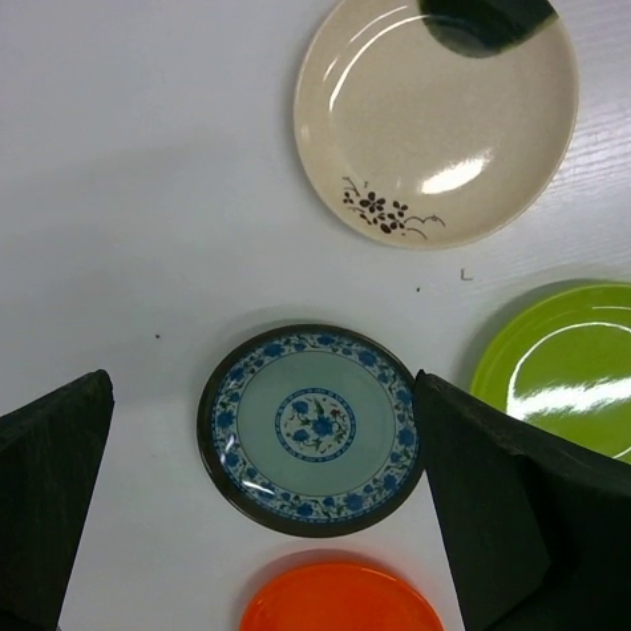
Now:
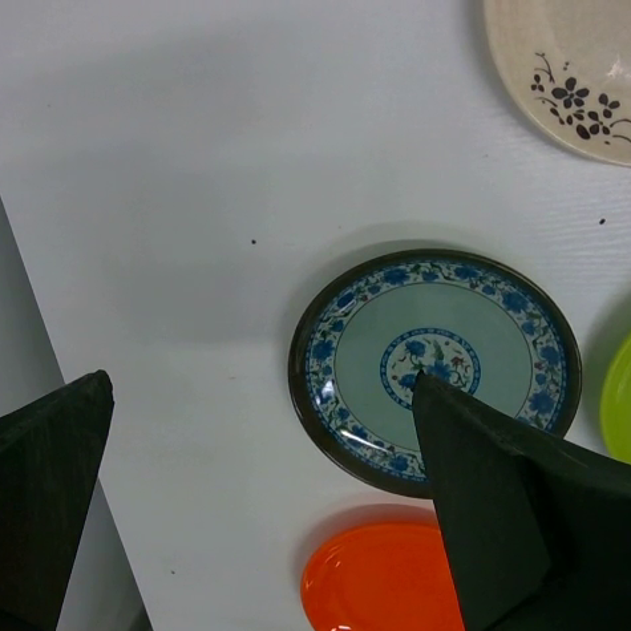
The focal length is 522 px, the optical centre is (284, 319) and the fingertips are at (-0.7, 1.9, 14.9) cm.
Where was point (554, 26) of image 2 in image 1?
[350, 159]
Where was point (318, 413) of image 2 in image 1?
[229, 476]
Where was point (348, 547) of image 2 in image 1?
[275, 598]
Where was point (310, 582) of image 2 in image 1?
out of view
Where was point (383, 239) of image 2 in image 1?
[259, 322]
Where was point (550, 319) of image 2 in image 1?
[395, 368]
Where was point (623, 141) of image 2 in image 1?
[414, 232]
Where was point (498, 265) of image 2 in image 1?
[347, 331]
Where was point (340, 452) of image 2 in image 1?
[253, 507]
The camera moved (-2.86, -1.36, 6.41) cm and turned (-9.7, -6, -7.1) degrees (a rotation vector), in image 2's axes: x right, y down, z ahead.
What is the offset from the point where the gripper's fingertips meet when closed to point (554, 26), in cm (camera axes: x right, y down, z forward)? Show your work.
Same point in image 1: (350, 159)
Lens distortion: small
Without the rotation = (350, 159) rotated by (9.7, 6, 7.1) degrees = (440, 65)
Shift in x = 440 − 554 = -114 px
Pixels from centre = 440 − 284 = 156 px
Depth = (focal length × move right − pixels from centre × move ahead) / shift = (522 × (-2.86) − 156 × 6.41) / (-114) = (-1492.92 − 999.96) / (-114) = -2492.88 / (-114) = 21.9 cm
Right of the camera ≈ 11.6 cm
Down from the camera ≈ -12.5 cm
From the fingertips = (right, down, depth) − fingertips = (11.6, -12.5, 21.9) − (-0.7, 1.9, 14.9) = (12.3, -14.4, 7.0) cm
Between the fingers? no
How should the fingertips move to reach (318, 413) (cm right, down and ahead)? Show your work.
Same point in image 1: (229, 476)
Lens distortion: small
Without the rotation = (229, 476) rotated by (9.7, 6, 7.1) degrees = (272, 379)
Shift in x = 272 − 318 = -46 px
Pixels from centre = 272 − 284 = -12 px
Depth = (focal length × move right − pixels from centre × move ahead) / shift = (522 × (-2.86) − (-12) × 6.41) / (-46) = (-1492.92 − (-76.92)) / (-46) = -1416 / (-46) = 30.8 cm
Right of the camera = (x − centre x) × depth / focal length = (318 − 284) × 30.8 / 522 = 2.0 cm
Down from the camera = (y − centre y) × depth / focal length = (413 − 319) × 30.8 / 522 = 5.5 cm
From the fingertips = (right, down, depth) − fingertips = (2.0, 5.5, 30.8) − (-0.7, 1.9, 14.9) = (2.7, 3.6, 15.9) cm
Between the fingers? no
